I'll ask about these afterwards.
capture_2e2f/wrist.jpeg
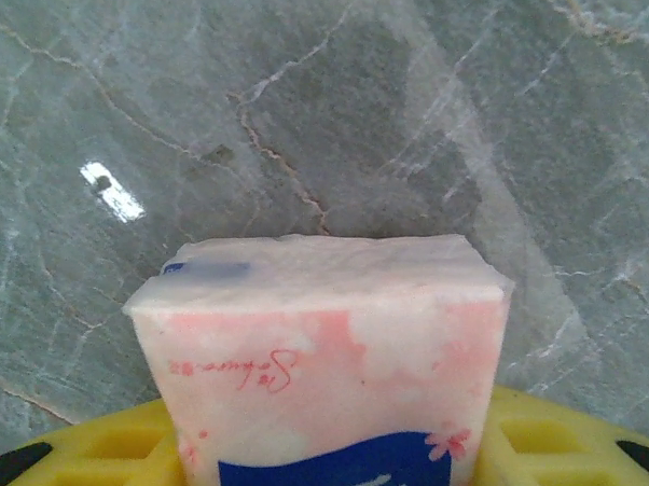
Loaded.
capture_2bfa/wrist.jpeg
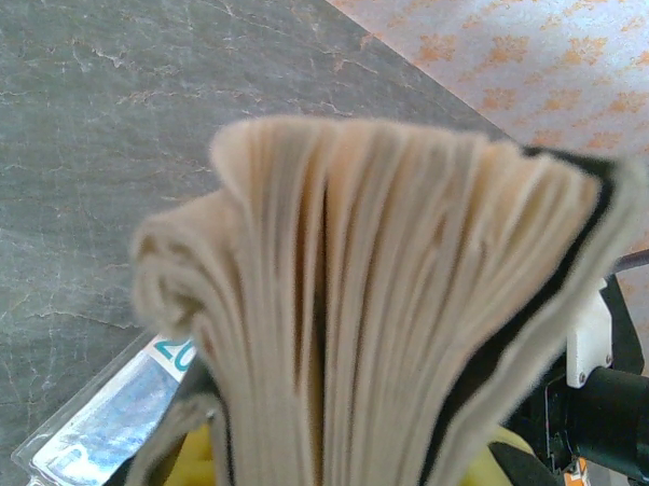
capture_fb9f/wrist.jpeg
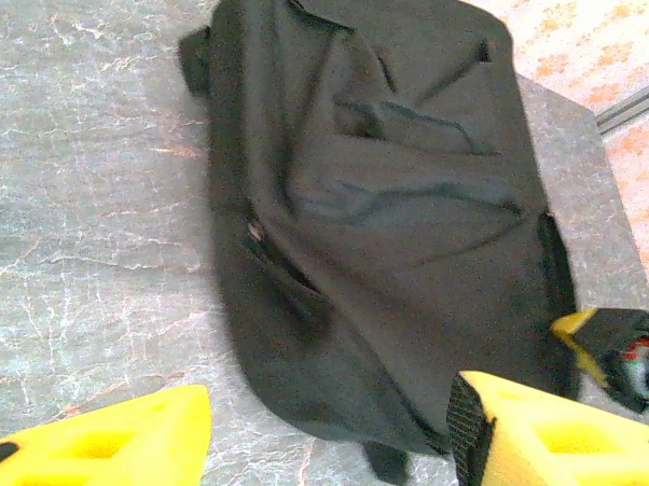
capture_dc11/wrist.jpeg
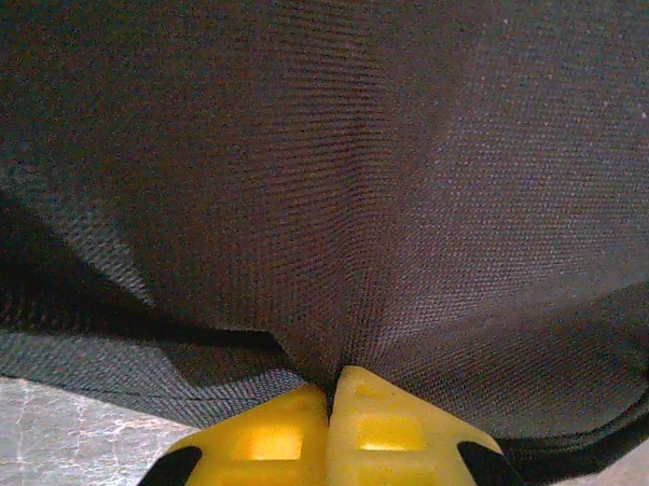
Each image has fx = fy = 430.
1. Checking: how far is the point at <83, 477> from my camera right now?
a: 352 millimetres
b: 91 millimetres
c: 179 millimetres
c
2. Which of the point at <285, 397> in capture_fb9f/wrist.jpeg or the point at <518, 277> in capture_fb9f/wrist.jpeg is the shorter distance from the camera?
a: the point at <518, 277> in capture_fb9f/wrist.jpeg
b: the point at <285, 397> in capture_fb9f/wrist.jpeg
b
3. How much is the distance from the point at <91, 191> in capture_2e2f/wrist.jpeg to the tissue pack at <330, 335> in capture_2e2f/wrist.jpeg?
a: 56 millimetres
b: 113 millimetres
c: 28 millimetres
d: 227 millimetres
a
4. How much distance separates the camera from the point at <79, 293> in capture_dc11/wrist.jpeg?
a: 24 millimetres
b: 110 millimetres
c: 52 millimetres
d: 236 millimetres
b
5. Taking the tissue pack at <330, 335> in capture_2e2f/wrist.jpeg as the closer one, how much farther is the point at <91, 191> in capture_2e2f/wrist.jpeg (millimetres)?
25 millimetres
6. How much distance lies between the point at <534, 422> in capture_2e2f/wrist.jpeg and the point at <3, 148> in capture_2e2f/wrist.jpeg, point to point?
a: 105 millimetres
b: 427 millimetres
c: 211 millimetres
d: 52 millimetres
a
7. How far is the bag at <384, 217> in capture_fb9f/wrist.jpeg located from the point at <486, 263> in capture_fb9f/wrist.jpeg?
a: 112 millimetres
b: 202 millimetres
a
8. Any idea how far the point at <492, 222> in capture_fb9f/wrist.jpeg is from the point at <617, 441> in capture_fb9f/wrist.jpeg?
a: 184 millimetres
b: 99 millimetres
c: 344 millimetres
c
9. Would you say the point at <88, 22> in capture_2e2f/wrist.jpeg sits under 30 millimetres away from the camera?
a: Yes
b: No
b
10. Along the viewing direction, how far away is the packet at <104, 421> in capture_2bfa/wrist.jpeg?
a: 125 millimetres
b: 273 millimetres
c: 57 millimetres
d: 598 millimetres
b
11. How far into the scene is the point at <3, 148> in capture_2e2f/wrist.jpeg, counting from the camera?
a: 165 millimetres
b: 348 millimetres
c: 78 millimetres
c
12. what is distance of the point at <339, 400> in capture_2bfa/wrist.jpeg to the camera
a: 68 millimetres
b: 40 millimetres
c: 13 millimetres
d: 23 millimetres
a
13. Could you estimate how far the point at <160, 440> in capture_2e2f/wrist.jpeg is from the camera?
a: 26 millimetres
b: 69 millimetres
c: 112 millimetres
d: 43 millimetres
b
